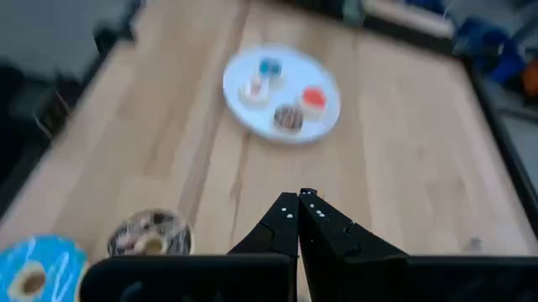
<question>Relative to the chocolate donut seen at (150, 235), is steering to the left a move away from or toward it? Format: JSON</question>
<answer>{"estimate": "toward"}</answer>
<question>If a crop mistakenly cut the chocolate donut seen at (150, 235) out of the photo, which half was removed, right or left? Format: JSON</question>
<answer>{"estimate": "left"}</answer>
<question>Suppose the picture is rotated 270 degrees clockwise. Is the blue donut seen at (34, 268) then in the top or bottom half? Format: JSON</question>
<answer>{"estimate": "bottom"}</answer>
